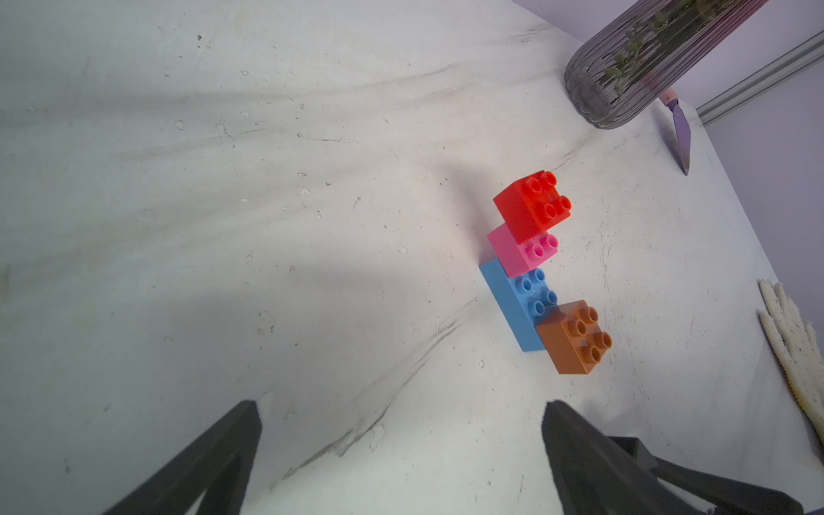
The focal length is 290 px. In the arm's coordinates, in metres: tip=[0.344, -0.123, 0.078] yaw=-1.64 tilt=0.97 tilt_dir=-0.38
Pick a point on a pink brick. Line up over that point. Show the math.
Pink brick: pixel (513, 249)
Spot straight below the gripper: (356, 410)
Offset right in the image: about 0.084 m
Offset up in the image: about 0.083 m
Image right, in the arm's axes = (cos(yaw), sin(yaw)) = (cos(-1.64), sin(-1.64)) = (-0.069, -0.998)
Image up, in the arm's axes = (-sin(yaw), cos(yaw)) = (0.998, -0.069)
Move = offset right * image right + offset up * image up = 0.084 * (-0.069, -0.998) + 0.083 * (0.998, -0.069) = (0.077, -0.090) m
Goal = tip + move = (0.344, -0.123) + (0.077, -0.090) = (0.421, -0.213) m
Length of the move = sqrt(0.077^2 + (-0.090)^2) = 0.118 m
Lined up already (within 0.02 m)? 0.118 >= 0.02, so no
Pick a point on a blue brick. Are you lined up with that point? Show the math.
Blue brick: pixel (513, 303)
Spot straight below the gripper: (356, 410)
Offset right in the image: about 0.100 m
Offset up in the image: about 0.059 m
Image right, in the arm's axes = (cos(yaw), sin(yaw)) = (cos(-1.64), sin(-1.64)) = (-0.069, -0.998)
Image up, in the arm's axes = (-sin(yaw), cos(yaw)) = (0.998, -0.069)
Move = offset right * image right + offset up * image up = 0.100 * (-0.069, -0.998) + 0.059 * (0.998, -0.069) = (0.052, -0.104) m
Goal = tip + move = (0.344, -0.123) + (0.052, -0.104) = (0.396, -0.227) m
Length of the move = sqrt(0.052^2 + (-0.104)^2) = 0.116 m
Lined up (within 0.02 m)? 0.116 >= 0.02, so no
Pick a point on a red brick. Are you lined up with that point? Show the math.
Red brick: pixel (528, 205)
Spot straight below the gripper: (356, 410)
Offset right in the image: about 0.078 m
Offset up in the image: about 0.099 m
Image right, in the arm's axes = (cos(yaw), sin(yaw)) = (cos(-1.64), sin(-1.64)) = (-0.069, -0.998)
Image up, in the arm's axes = (-sin(yaw), cos(yaw)) = (0.998, -0.069)
Move = offset right * image right + offset up * image up = 0.078 * (-0.069, -0.998) + 0.099 * (0.998, -0.069) = (0.093, -0.085) m
Goal = tip + move = (0.344, -0.123) + (0.093, -0.085) = (0.437, -0.208) m
Length of the move = sqrt(0.093^2 + (-0.085)^2) = 0.126 m
Lined up (within 0.02 m)? 0.126 >= 0.02, so no
